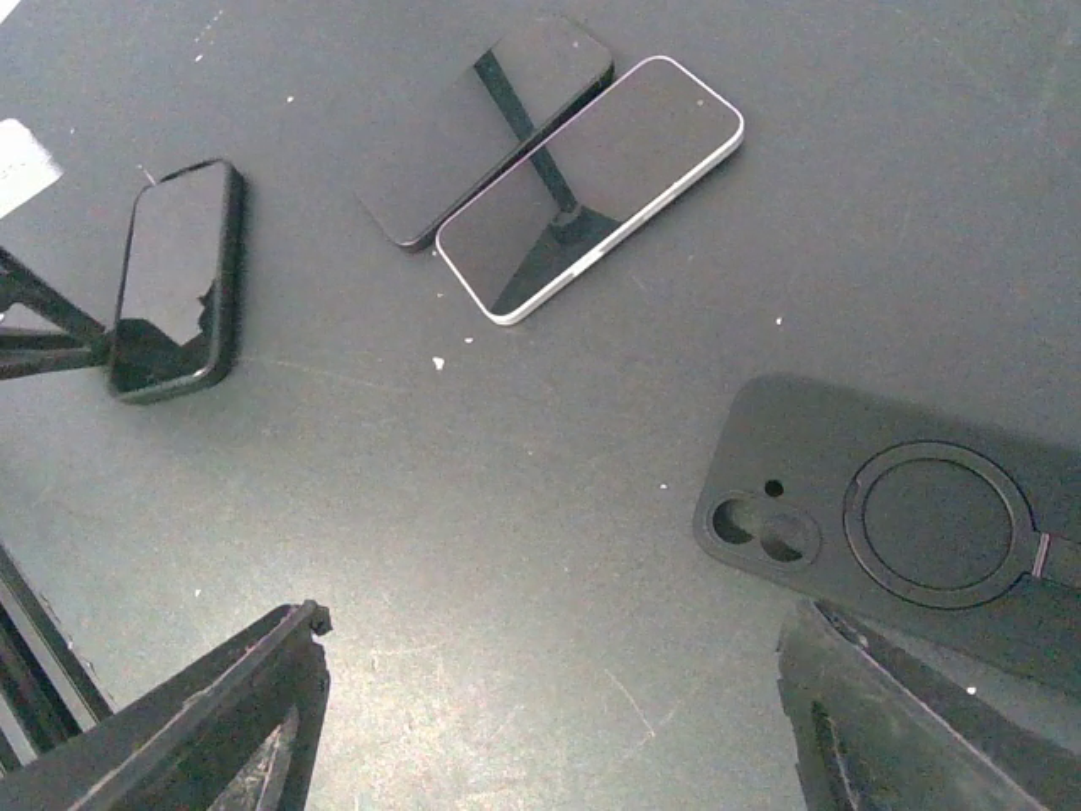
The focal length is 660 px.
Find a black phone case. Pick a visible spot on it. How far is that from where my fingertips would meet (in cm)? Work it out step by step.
Where the fingertips would meet: pixel (552, 637), depth ≈ 9.6 cm
Black phone case: pixel (929, 522), depth ≈ 23.0 cm
Forward = object depth - fingertip depth = 23.0 - 9.6 = 13.4 cm
Right of the fingertips ≈ 13.7 cm
Down from the fingertips ≈ 0.7 cm
Total distance = √(forward² + right² + down²) = √(13.4² + 13.7² + 0.7²) = 19.2 cm
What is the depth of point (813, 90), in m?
0.300
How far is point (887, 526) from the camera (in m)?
0.234
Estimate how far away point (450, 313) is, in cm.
32.5
